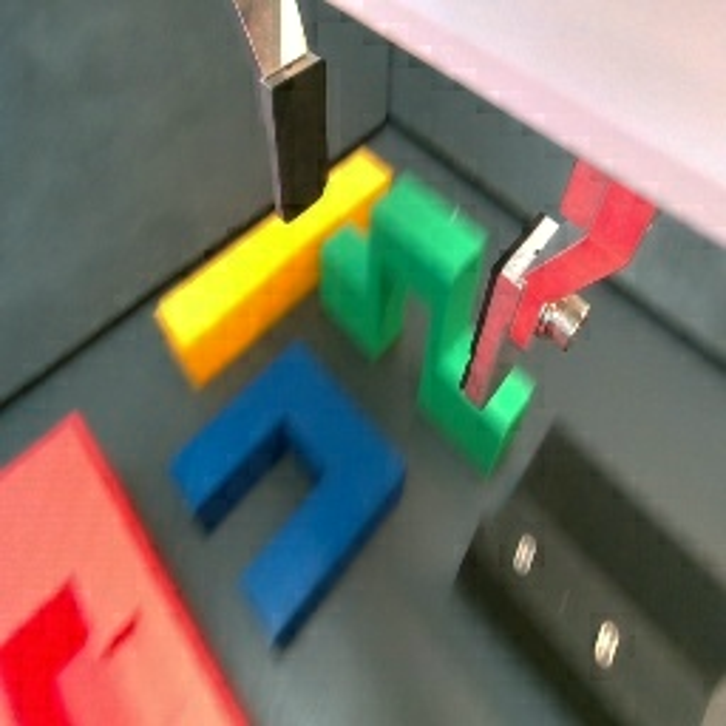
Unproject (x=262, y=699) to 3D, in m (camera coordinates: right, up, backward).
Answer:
(-0.048, -0.129, -0.228)

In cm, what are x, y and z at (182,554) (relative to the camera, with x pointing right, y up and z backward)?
(-10.2, -8.4, -26.2)

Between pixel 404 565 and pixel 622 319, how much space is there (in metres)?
0.232

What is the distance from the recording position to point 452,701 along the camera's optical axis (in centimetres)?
22.7

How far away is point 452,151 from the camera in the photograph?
43.3 centimetres

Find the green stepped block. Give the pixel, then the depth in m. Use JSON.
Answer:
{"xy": [426, 299], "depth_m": 0.252}

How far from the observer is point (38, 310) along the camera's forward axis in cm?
31.1

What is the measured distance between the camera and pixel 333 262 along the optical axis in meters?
0.312

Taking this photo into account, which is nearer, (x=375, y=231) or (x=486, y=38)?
(x=486, y=38)

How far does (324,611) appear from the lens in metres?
0.248

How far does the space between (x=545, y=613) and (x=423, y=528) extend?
0.083 meters

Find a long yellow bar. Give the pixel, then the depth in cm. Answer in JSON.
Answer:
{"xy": [270, 265], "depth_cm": 32.1}

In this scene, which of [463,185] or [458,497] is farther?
[463,185]

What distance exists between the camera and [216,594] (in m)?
0.252

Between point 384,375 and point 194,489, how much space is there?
0.141 metres

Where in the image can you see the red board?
(83,611)

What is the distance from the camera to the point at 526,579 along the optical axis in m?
0.249

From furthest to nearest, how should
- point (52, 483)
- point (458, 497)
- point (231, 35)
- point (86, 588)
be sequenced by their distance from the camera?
point (231, 35) → point (458, 497) → point (52, 483) → point (86, 588)

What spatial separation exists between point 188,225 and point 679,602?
1.240ft

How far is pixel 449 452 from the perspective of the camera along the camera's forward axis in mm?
293
